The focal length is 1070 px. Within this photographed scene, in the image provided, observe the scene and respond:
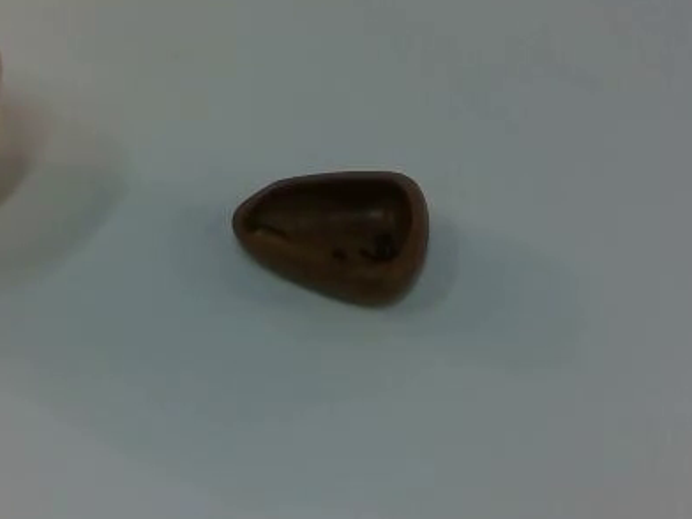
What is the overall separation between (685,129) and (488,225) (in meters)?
0.133

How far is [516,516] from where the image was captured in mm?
437

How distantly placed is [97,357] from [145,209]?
3.89 inches

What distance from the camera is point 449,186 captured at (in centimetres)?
57.1

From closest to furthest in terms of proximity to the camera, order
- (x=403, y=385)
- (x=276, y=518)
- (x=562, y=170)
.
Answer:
(x=276, y=518) → (x=403, y=385) → (x=562, y=170)

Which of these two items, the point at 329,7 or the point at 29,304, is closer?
the point at 29,304

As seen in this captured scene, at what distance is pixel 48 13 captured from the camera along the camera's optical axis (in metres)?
0.672

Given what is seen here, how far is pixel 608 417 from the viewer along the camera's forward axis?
0.471 meters

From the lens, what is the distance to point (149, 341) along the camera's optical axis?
49.4cm

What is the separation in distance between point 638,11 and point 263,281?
311 millimetres

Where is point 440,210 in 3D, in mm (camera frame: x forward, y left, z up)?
(558, -48, 25)

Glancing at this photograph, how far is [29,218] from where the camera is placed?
549mm

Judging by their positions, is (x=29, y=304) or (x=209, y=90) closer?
(x=29, y=304)

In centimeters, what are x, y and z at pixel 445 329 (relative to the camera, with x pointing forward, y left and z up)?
(50.3, -4.6, -3.3)

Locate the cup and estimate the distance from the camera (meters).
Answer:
(336, 235), 0.531 meters

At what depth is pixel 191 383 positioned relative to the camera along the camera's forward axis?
478 millimetres

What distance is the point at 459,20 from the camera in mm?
673

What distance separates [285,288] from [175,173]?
102 mm
